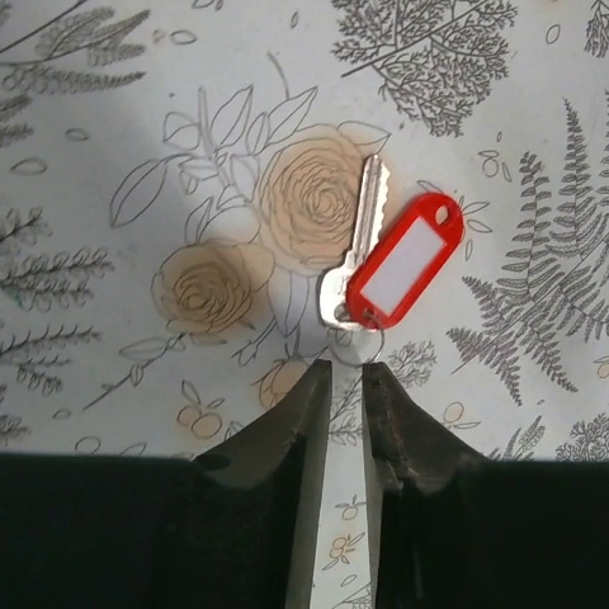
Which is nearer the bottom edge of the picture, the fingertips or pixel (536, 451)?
pixel (536, 451)

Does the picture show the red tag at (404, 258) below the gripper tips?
no

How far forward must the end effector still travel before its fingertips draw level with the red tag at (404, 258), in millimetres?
30

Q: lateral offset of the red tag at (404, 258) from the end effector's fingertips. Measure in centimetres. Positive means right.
1.9

